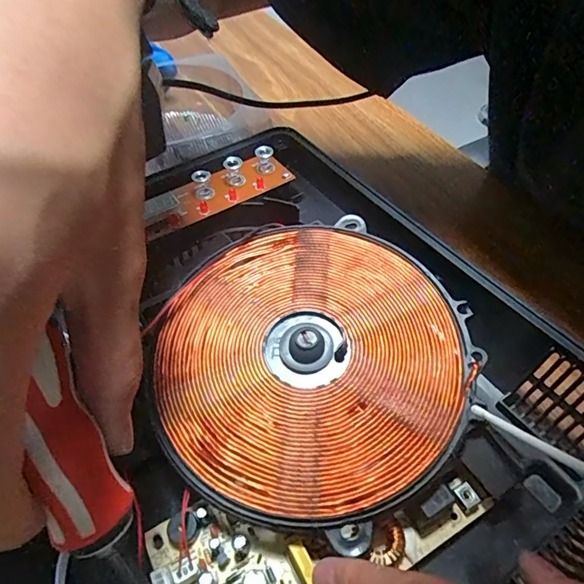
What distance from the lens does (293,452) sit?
0.645ft

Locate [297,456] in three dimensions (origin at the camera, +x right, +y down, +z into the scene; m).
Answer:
(0.003, 0.073, 0.195)

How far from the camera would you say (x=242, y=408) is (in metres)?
0.207

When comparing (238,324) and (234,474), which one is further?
(238,324)

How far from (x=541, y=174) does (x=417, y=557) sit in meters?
0.274

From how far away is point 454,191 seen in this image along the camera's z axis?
0.379 metres

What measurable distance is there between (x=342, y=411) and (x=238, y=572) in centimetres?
8.1

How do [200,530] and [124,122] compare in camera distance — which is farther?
[200,530]

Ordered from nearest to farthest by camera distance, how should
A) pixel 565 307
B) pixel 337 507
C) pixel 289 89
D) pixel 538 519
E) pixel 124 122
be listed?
pixel 124 122, pixel 337 507, pixel 538 519, pixel 565 307, pixel 289 89

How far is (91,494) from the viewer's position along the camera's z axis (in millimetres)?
128

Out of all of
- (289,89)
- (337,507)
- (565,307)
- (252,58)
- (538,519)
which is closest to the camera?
(337,507)

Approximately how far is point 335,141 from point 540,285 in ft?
0.760

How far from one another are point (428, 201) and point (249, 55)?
0.329m

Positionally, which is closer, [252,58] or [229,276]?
[229,276]

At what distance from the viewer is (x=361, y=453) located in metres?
0.194

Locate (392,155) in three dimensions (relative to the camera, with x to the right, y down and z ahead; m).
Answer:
(0.096, -0.130, 0.423)

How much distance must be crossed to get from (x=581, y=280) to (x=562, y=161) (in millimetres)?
87

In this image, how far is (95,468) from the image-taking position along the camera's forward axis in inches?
5.18

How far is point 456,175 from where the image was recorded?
0.388 metres

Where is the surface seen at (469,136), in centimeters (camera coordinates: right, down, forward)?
(23.0, -20.1, 57.4)

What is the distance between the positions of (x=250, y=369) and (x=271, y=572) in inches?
3.43

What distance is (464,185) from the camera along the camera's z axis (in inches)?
14.96

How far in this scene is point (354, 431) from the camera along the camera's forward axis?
19.9 cm
